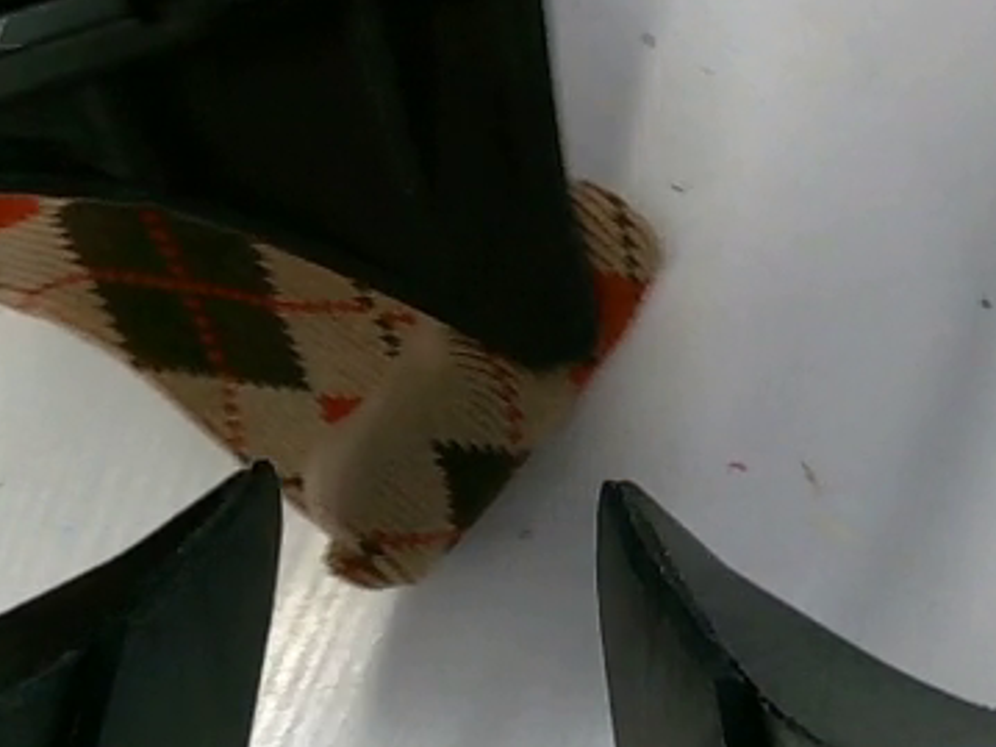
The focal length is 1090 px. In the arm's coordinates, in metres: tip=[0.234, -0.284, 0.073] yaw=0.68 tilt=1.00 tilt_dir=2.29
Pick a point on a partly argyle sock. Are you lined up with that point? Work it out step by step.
Partly argyle sock: at (392, 423)
Spot straight below the gripper: (467, 503)
Offset right in the image: about -0.014 m
Offset up in the image: about 0.014 m
Image right, in the arm's axes = (cos(yaw), sin(yaw)) = (cos(0.68), sin(0.68)) = (0.778, 0.629)
Image up, in the arm's axes = (-sin(yaw), cos(yaw)) = (-0.629, 0.778)
Move = offset right * image right + offset up * image up = -0.014 * (0.778, 0.629) + 0.014 * (-0.629, 0.778) = (-0.020, 0.002) m
Target = tip + move = (0.234, -0.284) + (-0.020, 0.002) = (0.214, -0.282) m
Distance to move = sqrt((-0.020)^2 + 0.002^2) = 0.02010 m
Lined up (within 0.02 m)? 0.02010 >= 0.02, so no
